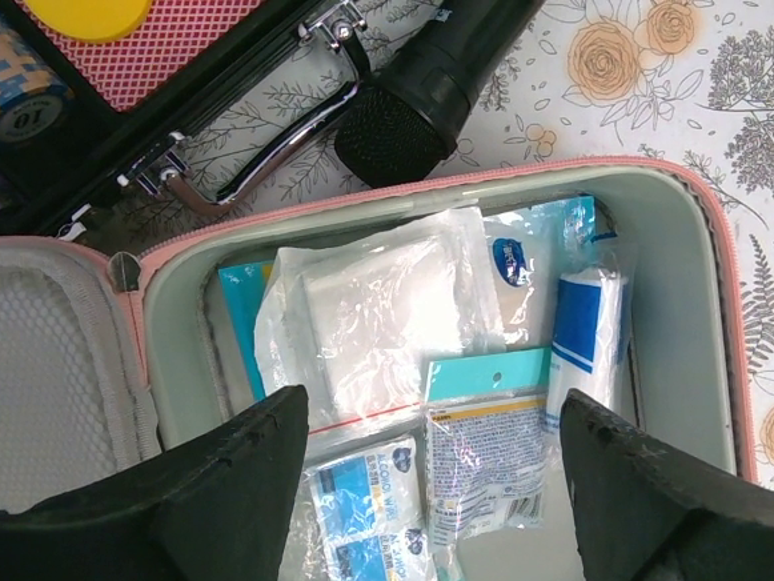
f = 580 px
**fingertips to the gauze bag at 390,307 under 79 mm? True or false?**
false

**Is the separation between the blue-and-white roll at 588,335 and the tool tip below 100 mm? True or false?**
false

**Would the hand remain short of the carded packet at 488,441 following a 91 mm forward move along its axis? True or false?**
false

**How far are you from the tray at 510,580? Measure from the fingertips. Answer in millimeters. Digits only.**
205

